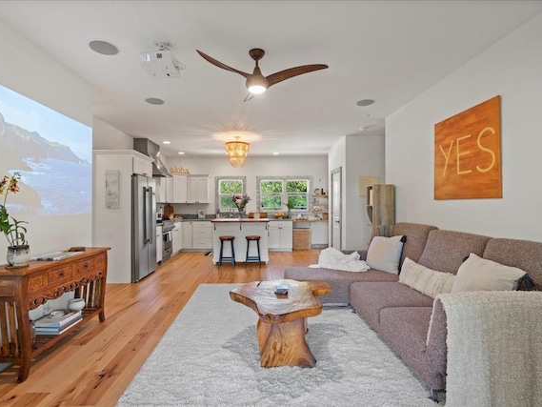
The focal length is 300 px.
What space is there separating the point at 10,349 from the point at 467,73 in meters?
4.84

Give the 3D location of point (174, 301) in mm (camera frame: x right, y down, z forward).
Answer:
(-1318, 1339, 4003)

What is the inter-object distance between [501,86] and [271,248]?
6382mm

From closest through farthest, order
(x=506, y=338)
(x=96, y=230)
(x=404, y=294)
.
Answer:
(x=506, y=338)
(x=404, y=294)
(x=96, y=230)

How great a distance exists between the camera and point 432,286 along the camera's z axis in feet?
9.10

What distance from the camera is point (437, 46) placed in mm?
2808

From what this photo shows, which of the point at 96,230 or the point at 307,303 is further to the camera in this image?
the point at 96,230

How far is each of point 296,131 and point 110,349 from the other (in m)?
4.74

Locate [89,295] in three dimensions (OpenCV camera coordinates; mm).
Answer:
(-2090, 1059, 3332)

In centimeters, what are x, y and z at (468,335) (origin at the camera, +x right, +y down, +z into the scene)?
(111, 75, 171)

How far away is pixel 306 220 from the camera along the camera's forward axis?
854cm

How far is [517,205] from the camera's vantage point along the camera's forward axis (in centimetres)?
251

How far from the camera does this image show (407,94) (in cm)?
406

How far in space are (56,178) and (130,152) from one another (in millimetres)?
2042

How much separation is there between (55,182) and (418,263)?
156 inches

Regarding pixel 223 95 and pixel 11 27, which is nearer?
pixel 11 27

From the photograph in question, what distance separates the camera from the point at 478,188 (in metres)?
2.94

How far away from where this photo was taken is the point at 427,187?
389cm

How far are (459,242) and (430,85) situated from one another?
2.05m

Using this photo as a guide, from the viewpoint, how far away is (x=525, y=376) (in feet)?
5.66

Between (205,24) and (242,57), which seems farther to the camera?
(242,57)

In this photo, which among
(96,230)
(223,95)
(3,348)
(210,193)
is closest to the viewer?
(3,348)

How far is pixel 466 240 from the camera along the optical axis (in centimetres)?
278
